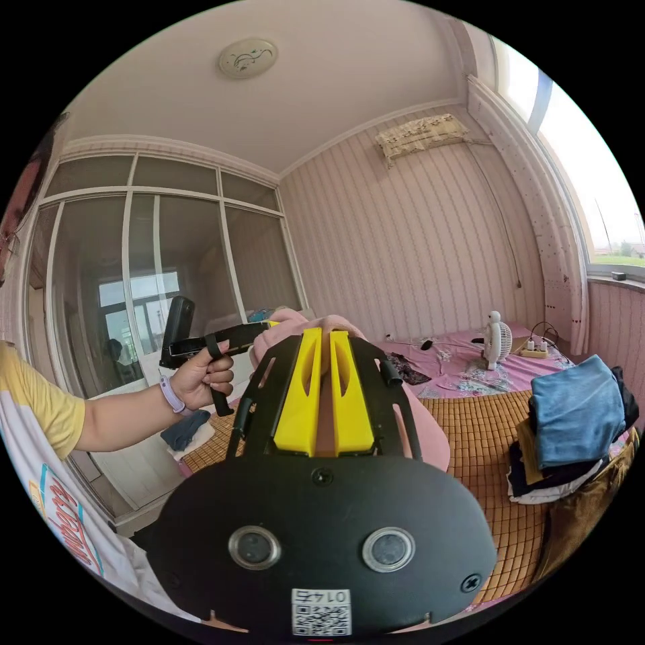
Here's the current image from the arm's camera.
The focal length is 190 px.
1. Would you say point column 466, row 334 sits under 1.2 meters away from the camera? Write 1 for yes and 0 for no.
0
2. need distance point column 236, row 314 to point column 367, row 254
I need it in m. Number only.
1.56
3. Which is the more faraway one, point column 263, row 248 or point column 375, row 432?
point column 263, row 248
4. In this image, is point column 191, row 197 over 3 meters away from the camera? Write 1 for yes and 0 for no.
0
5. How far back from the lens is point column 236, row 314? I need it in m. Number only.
1.83
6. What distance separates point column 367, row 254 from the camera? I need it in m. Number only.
2.01
